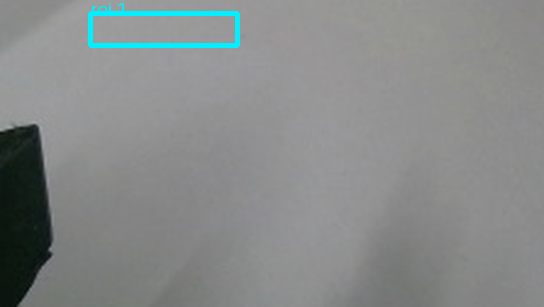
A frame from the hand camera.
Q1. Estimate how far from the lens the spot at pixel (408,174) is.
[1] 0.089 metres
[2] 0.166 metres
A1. 2

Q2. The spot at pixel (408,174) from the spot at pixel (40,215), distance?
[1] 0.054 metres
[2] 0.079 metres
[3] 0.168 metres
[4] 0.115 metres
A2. 4

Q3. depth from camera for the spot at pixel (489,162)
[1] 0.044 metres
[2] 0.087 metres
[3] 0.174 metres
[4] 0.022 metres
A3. 3

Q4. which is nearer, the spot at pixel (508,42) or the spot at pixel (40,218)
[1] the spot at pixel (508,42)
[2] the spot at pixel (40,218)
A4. 2

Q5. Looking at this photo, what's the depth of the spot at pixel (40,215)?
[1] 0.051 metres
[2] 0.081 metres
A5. 2

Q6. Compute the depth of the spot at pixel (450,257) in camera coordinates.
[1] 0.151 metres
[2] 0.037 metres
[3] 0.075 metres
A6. 1

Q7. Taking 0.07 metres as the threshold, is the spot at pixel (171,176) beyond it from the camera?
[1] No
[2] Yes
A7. 2

